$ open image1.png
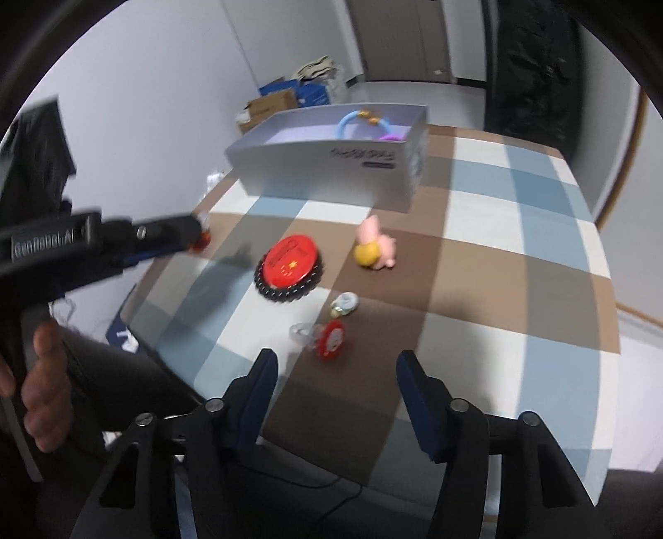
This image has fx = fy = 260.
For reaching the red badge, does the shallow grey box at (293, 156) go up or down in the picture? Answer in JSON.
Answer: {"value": "down"}
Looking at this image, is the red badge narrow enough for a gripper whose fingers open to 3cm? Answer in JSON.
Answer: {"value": false}
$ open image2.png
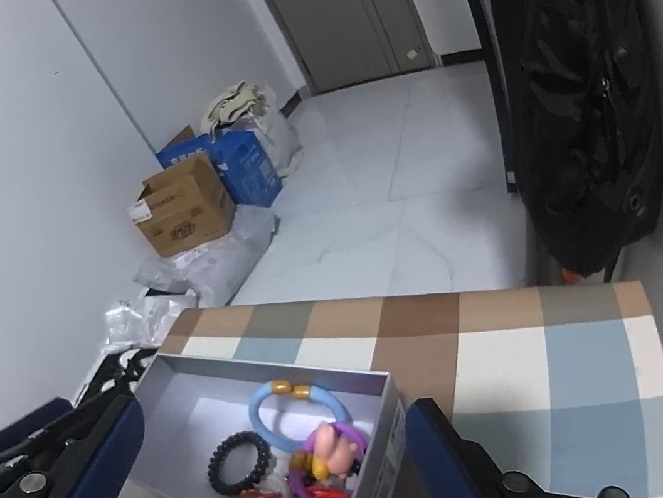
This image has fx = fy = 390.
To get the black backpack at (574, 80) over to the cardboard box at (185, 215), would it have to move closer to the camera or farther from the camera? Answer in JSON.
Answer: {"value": "farther"}
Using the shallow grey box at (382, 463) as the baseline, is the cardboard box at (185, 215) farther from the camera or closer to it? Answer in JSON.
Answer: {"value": "farther"}
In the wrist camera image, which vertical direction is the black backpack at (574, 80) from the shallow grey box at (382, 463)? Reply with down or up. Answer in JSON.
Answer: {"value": "up"}
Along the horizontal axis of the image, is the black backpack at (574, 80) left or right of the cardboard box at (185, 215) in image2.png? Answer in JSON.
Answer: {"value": "right"}
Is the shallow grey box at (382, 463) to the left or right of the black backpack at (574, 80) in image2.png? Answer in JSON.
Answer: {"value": "left"}
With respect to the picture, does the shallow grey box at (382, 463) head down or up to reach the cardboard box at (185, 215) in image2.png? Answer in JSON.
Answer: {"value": "up"}
